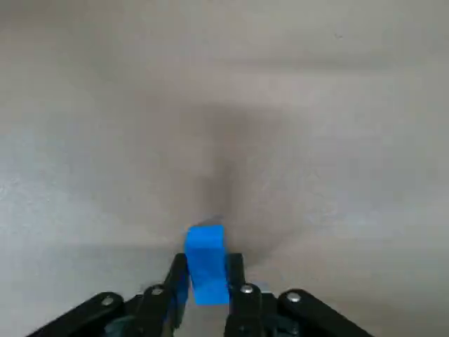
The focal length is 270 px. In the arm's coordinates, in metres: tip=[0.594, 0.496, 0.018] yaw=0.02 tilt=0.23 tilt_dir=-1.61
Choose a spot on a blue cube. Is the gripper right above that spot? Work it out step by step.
Blue cube: at (204, 254)
Where the gripper would land: (210, 264)
Gap right in the picture ≈ -0.002 m
Gap up in the picture ≈ 0.019 m
Picture right, in the arm's axes = (cos(yaw), sin(yaw)) = (cos(0.02), sin(0.02)) = (1.000, 0.020)
Picture up, in the arm's axes = (-sin(yaw), cos(yaw)) = (-0.020, 1.000)
Move = gap right × picture right + gap up × picture up = -0.002 × (1.000, 0.020) + 0.019 × (-0.020, 1.000) = (-0.002, 0.019) m
New position = tip + move = (0.594, 0.496) + (-0.002, 0.019) = (0.592, 0.515) m
Length of the move = √((-0.002)² + 0.019²) = 0.019 m
Lined up (within 0.02 m)? 0.019 < 0.02, so yes
